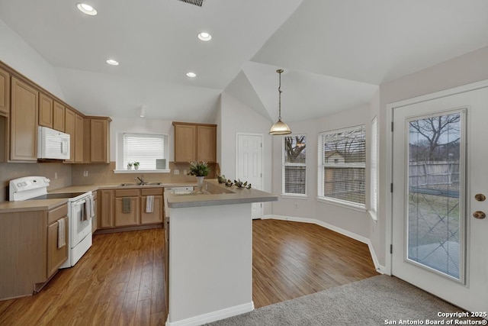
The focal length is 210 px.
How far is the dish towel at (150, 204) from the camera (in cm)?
451.6
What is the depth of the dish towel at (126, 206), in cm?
440.2
